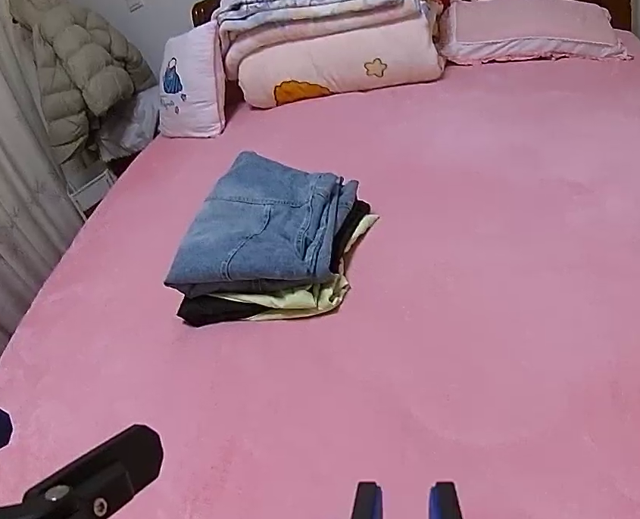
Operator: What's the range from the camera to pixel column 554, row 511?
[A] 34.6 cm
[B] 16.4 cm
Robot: A
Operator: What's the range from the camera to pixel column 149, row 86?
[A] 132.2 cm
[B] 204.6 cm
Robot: B
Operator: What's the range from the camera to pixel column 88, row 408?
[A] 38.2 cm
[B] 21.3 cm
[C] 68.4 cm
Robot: C
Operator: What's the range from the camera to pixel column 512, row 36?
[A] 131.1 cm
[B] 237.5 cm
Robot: A
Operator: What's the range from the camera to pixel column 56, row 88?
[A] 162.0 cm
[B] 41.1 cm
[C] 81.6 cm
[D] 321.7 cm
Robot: A
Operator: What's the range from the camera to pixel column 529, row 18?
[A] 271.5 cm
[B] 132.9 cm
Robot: B
